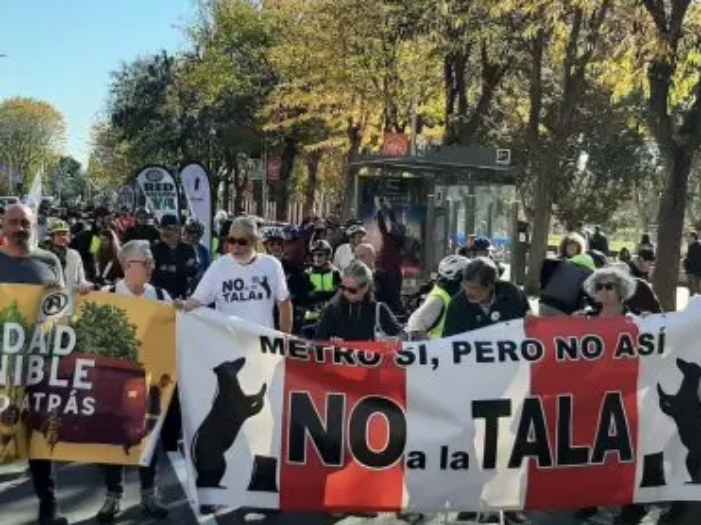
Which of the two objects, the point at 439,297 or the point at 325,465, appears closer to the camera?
the point at 325,465

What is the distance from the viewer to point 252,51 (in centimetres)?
4303

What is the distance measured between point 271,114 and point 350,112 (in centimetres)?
1146

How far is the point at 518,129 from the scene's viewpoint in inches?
1436

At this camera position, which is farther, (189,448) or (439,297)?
(439,297)

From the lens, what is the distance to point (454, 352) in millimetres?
6306

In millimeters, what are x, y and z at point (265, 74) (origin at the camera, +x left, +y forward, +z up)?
(3328, 43438, 7352)

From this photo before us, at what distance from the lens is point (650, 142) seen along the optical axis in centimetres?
4846

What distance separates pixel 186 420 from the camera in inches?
245

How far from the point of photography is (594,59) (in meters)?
25.7

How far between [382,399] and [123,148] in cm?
5959

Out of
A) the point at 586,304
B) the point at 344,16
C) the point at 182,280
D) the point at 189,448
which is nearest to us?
the point at 189,448

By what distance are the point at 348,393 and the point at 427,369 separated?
0.46 m

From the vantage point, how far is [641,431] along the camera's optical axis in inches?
257

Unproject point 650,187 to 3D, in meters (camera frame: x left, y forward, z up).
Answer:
(-14.86, 56.12, 3.71)

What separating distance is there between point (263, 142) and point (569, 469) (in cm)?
4022

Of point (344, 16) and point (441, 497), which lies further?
point (344, 16)

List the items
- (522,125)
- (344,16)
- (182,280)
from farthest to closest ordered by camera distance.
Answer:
(522,125) → (344,16) → (182,280)

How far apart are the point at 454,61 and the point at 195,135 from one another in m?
24.7

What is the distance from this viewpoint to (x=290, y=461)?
614cm

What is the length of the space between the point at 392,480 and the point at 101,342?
1.82 metres

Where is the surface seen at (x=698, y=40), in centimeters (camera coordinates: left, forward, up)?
(-435, 1422, 279)

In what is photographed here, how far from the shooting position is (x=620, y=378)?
21.5 feet
